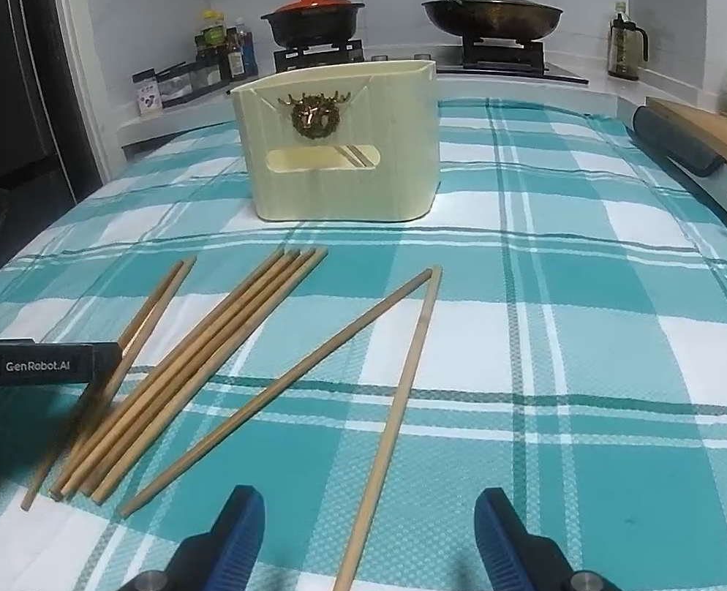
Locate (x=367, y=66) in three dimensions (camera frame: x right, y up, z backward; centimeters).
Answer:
(0.4, 23.1, -41.0)

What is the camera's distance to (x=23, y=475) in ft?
0.59

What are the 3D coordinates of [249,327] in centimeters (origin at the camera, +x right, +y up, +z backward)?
(-6.8, -1.8, -26.2)

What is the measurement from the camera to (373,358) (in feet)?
0.77

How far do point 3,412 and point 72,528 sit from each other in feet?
0.45

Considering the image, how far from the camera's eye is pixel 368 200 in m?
0.36

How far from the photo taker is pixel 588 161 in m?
0.48

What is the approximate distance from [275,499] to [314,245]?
0.22m

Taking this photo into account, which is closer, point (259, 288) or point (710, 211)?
point (259, 288)

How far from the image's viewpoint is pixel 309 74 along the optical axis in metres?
0.42

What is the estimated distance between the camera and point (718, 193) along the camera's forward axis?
1.169 ft

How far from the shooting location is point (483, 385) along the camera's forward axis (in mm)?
209

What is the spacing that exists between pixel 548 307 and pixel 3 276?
584mm

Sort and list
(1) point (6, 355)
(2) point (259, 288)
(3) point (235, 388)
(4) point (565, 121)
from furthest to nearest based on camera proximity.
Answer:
(4) point (565, 121) → (2) point (259, 288) → (3) point (235, 388) → (1) point (6, 355)

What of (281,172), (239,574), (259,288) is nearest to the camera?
(239,574)

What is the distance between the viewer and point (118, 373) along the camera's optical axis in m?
0.24

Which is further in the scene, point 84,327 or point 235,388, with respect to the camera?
point 84,327

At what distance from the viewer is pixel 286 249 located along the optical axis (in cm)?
34.6

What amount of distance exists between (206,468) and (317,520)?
60 mm

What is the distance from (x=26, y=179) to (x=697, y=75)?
1.57m

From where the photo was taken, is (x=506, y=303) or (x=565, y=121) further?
(x=565, y=121)

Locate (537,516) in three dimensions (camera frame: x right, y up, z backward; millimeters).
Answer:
(68, -82, -148)

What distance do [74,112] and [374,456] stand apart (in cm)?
99.7
